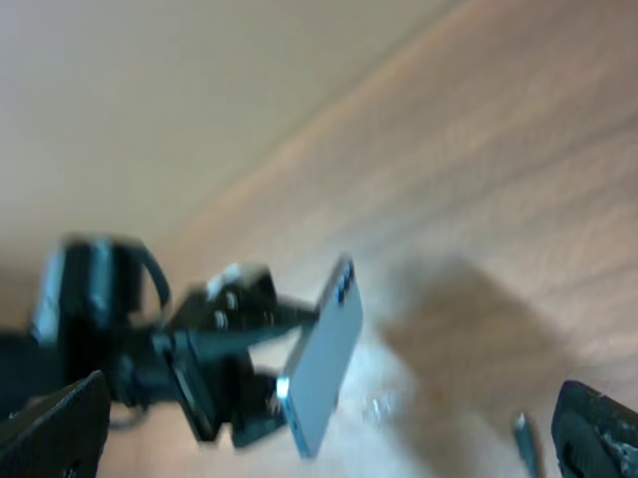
* **real distance pixel (273, 116) to pixel (598, 62):** 386 mm
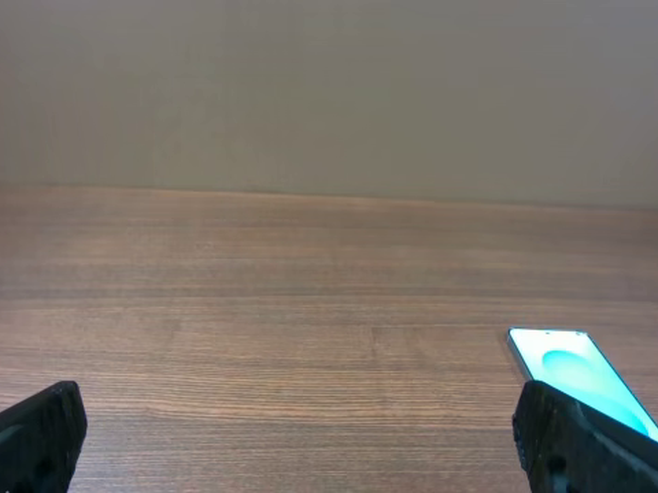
* **real distance pixel (191, 163) to pixel (336, 354):** 372 mm
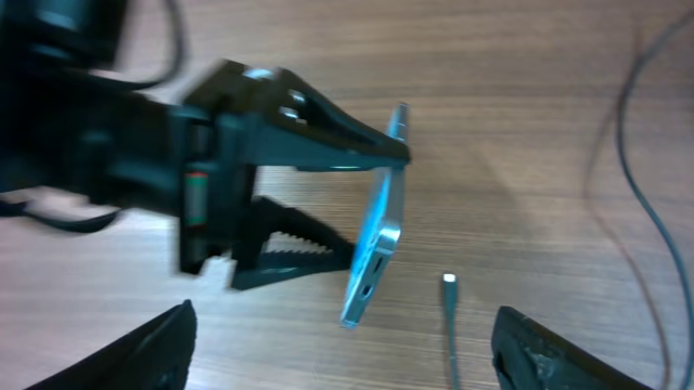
* **real distance pixel (218, 135) to pixel (439, 179):** 254 mm
